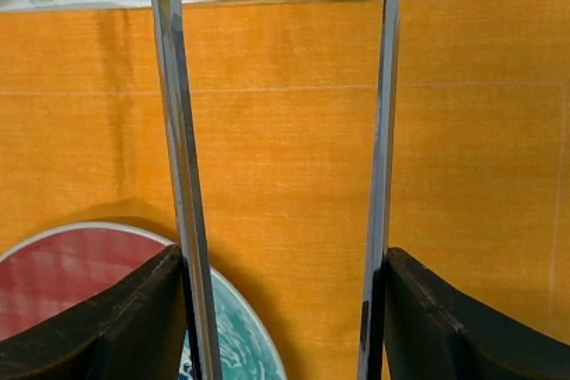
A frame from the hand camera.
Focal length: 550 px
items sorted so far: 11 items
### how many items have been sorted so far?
11 items have been sorted so far.

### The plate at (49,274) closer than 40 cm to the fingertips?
yep

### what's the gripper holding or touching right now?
nothing that i can see

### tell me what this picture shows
it's a view between two gripper fingers of an orange cloth with a red and teal round plate-like thing in the lower left.

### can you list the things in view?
there's a round plate-like thing partly in view, an orange cloth, a bit of something whitish at the top edge, and the gripper's two fingers.

